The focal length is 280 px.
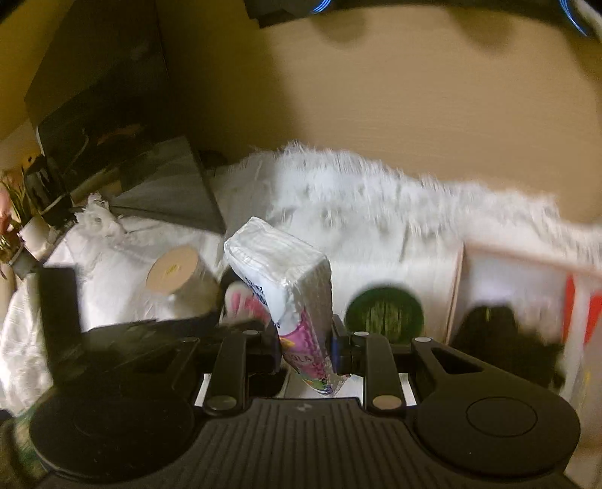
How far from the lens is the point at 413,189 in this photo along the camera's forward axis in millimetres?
291

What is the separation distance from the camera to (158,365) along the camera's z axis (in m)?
0.068

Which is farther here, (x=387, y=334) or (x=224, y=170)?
(x=224, y=170)

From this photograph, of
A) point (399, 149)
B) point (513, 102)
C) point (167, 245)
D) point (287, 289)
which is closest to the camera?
point (287, 289)

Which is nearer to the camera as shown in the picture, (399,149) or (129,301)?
(399,149)

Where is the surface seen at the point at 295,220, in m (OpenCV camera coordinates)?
(-0.014, -0.045, 0.357)

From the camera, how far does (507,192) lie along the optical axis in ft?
0.874

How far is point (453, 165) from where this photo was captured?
28.5cm

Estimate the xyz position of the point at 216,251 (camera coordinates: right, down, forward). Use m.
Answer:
(-0.139, -0.006, 0.414)

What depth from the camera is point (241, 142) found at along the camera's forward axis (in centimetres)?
40.5

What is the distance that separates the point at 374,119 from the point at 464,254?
0.184 m

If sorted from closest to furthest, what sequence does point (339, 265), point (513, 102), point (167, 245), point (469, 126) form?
point (513, 102), point (469, 126), point (339, 265), point (167, 245)

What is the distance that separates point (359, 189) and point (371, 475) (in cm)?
30.2

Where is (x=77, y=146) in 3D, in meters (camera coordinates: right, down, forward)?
(-0.462, -0.219, 0.388)

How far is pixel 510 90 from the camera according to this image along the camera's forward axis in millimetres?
189

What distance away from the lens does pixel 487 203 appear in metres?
0.275

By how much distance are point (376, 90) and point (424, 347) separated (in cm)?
28.8

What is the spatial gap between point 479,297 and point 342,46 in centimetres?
32.4

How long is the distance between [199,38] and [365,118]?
0.898 ft

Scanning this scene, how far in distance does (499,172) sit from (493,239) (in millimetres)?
81

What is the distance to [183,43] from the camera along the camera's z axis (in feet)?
1.011

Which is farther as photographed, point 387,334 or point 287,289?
point 387,334

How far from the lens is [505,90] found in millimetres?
192
